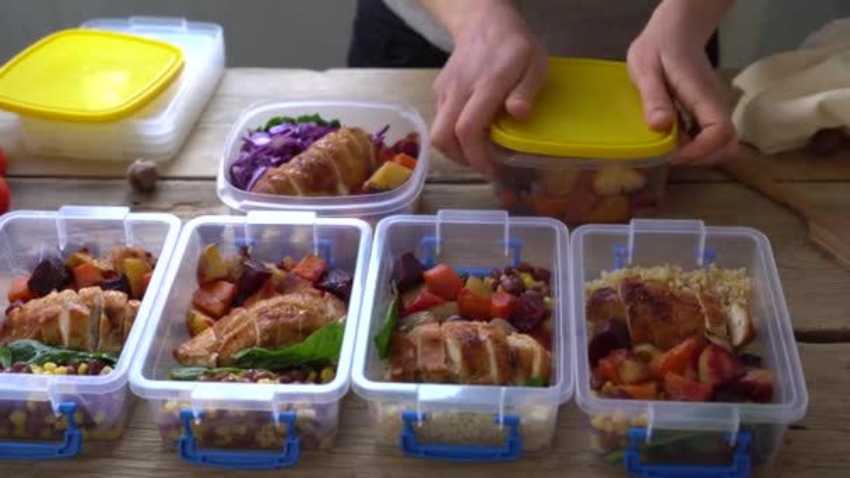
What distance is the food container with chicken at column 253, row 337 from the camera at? 104.4 centimeters
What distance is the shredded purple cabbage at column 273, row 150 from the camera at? 124.0 centimeters
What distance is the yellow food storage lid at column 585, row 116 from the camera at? 116.8 centimeters
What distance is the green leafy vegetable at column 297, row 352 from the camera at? 103.2 centimeters
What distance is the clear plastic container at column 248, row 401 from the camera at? 99.0 centimeters
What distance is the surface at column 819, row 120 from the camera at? 125.8 centimeters
